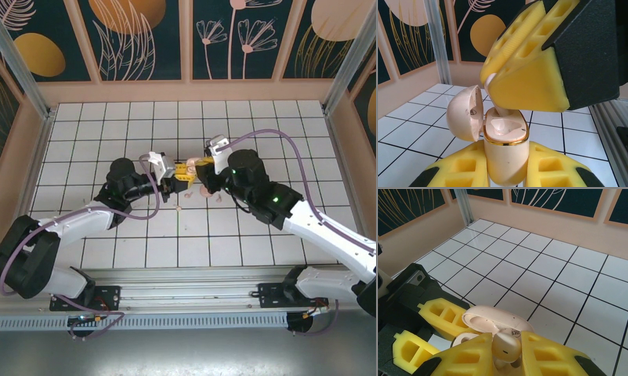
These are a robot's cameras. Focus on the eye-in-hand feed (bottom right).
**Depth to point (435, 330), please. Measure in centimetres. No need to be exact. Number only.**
14

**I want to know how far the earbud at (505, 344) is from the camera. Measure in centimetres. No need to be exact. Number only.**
9

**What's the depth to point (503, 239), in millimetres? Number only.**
646

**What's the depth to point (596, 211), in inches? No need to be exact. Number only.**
18

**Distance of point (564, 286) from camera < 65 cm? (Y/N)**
Y.

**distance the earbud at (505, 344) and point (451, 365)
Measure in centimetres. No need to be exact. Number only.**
3

